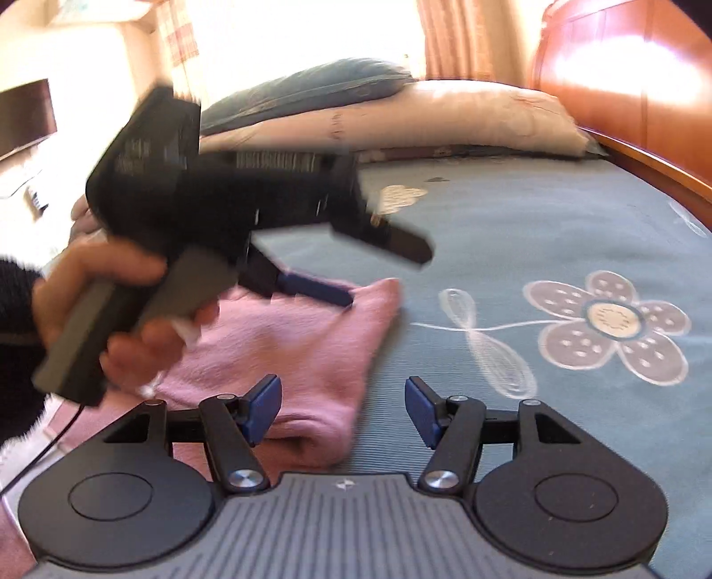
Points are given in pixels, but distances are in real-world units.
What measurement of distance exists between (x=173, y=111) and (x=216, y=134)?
0.841 metres

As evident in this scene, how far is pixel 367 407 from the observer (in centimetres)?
19.7

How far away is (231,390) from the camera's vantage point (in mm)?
211

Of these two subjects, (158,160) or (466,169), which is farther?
(466,169)

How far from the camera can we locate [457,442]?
0.231 feet

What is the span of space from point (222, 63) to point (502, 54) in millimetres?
2083

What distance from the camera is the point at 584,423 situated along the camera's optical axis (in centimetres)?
14.5

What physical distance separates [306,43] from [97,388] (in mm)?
2632

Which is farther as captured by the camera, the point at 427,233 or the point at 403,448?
the point at 427,233

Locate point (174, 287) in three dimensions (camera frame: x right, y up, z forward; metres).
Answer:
(-0.087, 0.010, 0.155)

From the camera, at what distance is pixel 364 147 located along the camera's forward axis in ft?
2.365

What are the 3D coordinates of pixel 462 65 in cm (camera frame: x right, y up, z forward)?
(74.5, 151.7, 159.2)

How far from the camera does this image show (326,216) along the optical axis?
5.59 inches

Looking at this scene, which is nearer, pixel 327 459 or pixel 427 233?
pixel 327 459

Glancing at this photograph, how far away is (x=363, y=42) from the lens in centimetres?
179.4

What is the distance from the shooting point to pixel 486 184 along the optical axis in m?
0.493

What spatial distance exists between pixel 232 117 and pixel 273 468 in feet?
3.129
